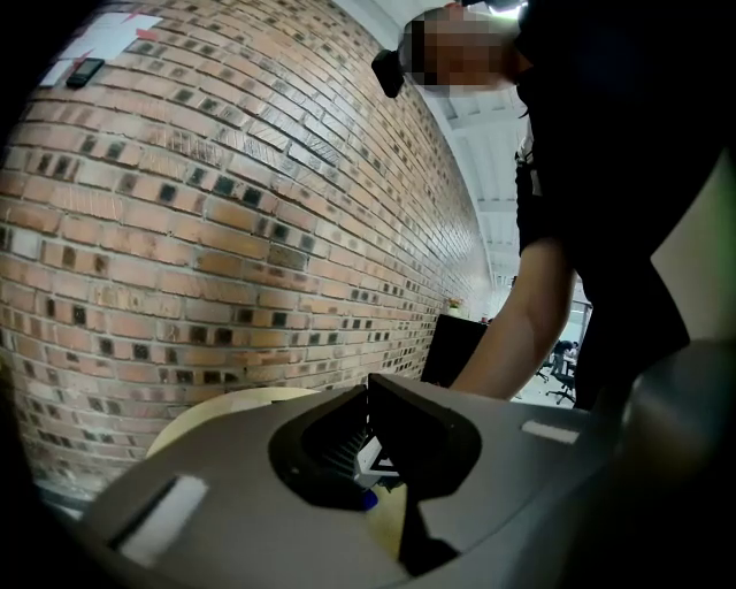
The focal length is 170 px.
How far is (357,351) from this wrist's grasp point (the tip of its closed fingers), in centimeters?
69.4

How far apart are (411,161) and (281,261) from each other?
884 millimetres

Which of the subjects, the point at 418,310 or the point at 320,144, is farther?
the point at 418,310

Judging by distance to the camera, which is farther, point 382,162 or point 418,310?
point 418,310

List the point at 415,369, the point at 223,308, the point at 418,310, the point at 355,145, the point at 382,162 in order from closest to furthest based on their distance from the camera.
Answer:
the point at 223,308, the point at 355,145, the point at 382,162, the point at 418,310, the point at 415,369

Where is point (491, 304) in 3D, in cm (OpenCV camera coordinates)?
(374.1, 38.7, 457.7)

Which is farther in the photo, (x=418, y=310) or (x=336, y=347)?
(x=418, y=310)

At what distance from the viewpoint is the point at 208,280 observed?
0.325m

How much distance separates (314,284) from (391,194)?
556 millimetres

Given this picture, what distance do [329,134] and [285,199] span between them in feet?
0.976

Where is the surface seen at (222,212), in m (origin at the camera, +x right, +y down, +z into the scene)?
(-0.344, -0.189, 0.319)

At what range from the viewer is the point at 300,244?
48.8 cm

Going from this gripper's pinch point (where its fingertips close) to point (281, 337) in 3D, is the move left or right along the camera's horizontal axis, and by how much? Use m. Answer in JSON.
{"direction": "left", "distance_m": 0.272}

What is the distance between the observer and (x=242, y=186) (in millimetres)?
335

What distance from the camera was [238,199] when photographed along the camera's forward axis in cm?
33.8

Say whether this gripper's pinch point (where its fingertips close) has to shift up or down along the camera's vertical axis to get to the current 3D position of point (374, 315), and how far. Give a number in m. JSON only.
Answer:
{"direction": "down", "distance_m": 0.062}

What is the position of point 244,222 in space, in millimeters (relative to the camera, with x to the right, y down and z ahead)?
(-307, -172, 362)

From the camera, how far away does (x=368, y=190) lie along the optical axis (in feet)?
2.100

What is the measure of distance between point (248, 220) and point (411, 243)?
0.807 meters

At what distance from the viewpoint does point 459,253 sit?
5.698ft

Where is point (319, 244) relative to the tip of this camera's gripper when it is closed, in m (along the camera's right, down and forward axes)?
(-0.163, -0.204, 0.423)

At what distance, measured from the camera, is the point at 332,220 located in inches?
21.73

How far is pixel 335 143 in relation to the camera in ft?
1.593

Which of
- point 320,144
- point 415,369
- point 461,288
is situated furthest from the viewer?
point 461,288

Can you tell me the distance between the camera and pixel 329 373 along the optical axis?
66.0cm

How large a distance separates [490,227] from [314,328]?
3.775m

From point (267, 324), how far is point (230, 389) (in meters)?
0.227
